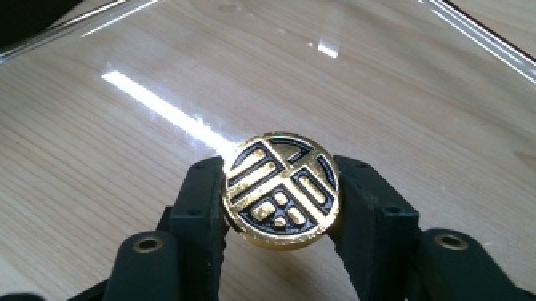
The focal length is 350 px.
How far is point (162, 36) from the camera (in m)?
0.185
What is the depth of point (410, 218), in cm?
6.9
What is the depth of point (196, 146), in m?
0.153
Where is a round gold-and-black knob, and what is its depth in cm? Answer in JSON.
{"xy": [280, 189], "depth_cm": 8.6}
